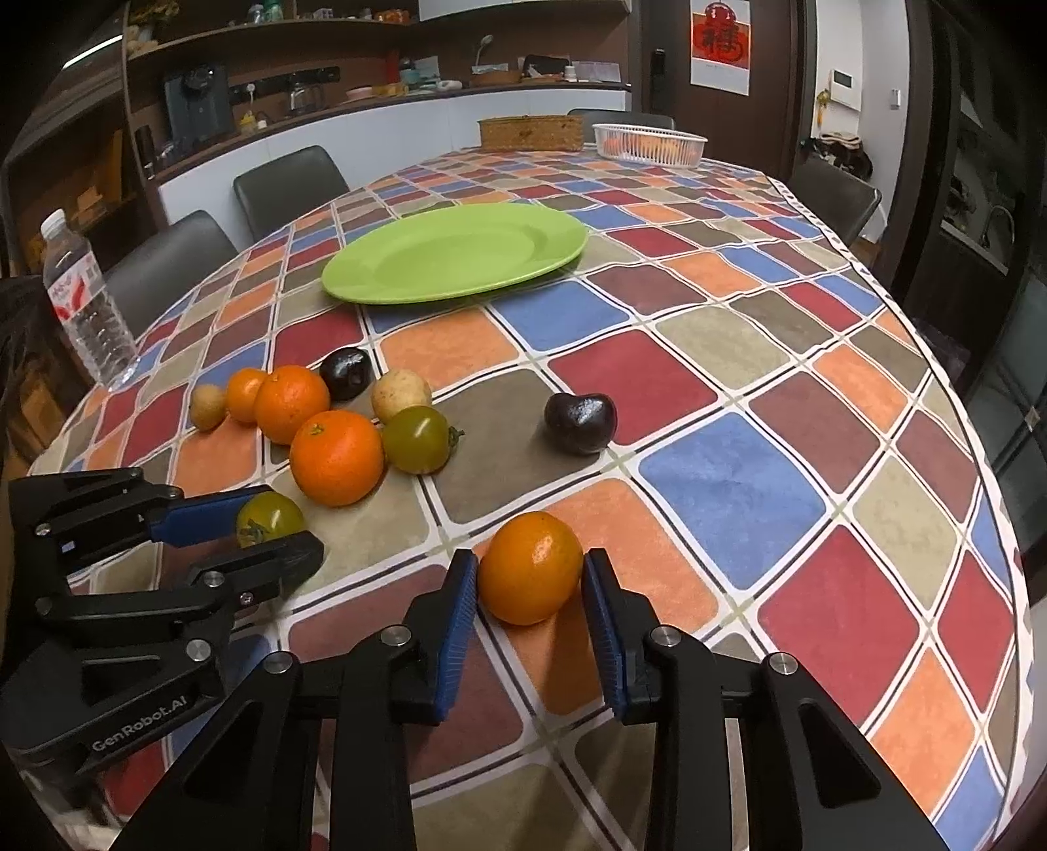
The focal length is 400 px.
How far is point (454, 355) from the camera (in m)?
0.214
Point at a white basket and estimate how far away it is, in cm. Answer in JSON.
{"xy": [627, 143], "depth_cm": 62.2}
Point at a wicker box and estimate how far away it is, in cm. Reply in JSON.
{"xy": [525, 131], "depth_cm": 75.3}
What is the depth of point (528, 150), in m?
0.790
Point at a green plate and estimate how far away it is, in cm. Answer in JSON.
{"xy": [449, 252], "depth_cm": 31.0}
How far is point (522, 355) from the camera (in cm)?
21.0
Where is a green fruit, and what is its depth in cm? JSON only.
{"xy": [419, 441], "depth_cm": 14.8}
